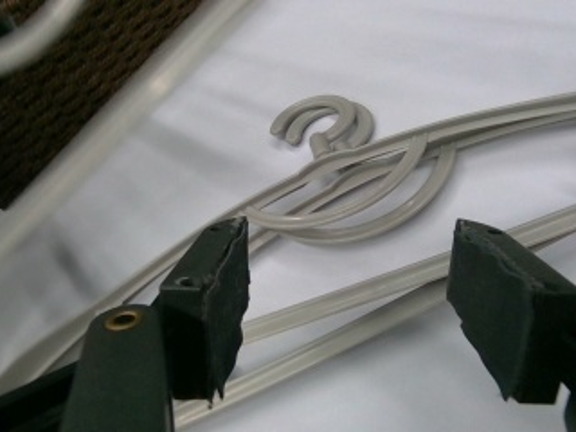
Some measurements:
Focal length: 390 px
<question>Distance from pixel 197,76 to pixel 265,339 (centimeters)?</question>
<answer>Just about 29.4 centimeters.</answer>
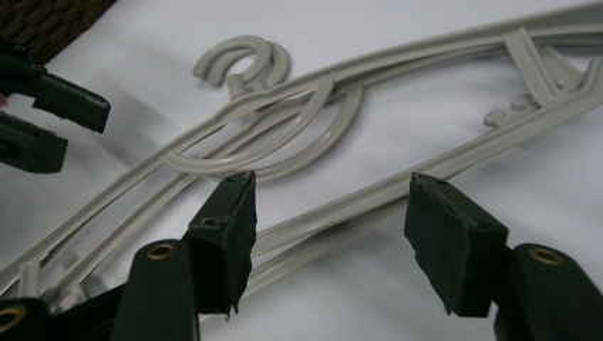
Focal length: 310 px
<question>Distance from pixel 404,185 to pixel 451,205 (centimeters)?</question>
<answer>Just about 6.1 centimeters.</answer>
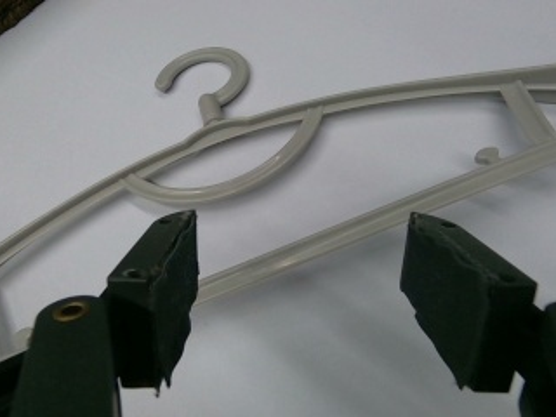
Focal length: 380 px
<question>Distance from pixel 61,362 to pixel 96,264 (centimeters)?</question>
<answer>Just about 16.3 centimeters.</answer>
